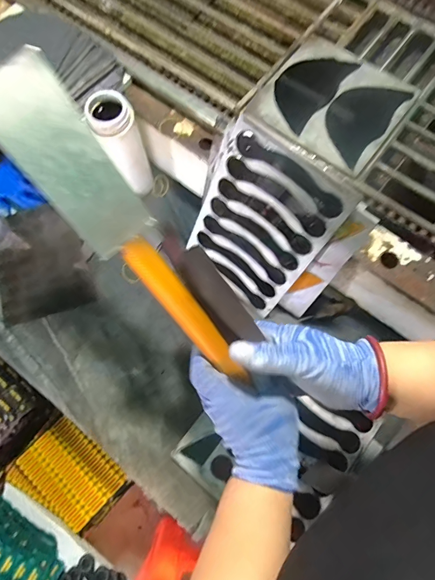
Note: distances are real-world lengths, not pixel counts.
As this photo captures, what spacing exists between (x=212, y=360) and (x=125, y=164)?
368 millimetres

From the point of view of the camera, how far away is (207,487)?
0.505 meters

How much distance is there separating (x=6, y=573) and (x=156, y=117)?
0.751 m

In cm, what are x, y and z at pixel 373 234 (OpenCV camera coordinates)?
(20.6, -7.3, 49.6)

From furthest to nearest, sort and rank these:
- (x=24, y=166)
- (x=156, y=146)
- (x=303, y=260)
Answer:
(x=156, y=146), (x=303, y=260), (x=24, y=166)

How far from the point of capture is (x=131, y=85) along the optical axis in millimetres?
568

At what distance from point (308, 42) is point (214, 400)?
0.599 m

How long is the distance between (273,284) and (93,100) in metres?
0.340

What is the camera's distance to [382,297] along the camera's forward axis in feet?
1.701

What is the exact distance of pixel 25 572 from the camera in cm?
60.5

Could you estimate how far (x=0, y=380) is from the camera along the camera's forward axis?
655mm

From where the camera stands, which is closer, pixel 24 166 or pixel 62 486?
pixel 24 166

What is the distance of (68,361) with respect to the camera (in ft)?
1.858

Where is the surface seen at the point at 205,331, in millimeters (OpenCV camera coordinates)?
(-11, 38, 338)

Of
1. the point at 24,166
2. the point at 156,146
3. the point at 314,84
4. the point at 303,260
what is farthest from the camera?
the point at 314,84

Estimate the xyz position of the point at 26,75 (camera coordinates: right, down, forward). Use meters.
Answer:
(-0.167, -0.187, 0.327)

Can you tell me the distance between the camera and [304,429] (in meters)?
0.526

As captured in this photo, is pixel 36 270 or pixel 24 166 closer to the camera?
pixel 24 166

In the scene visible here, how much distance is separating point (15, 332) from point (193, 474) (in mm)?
343

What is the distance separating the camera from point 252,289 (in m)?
0.562

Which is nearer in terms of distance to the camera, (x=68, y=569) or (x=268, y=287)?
(x=268, y=287)

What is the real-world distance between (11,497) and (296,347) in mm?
675

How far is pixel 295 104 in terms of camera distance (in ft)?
3.473
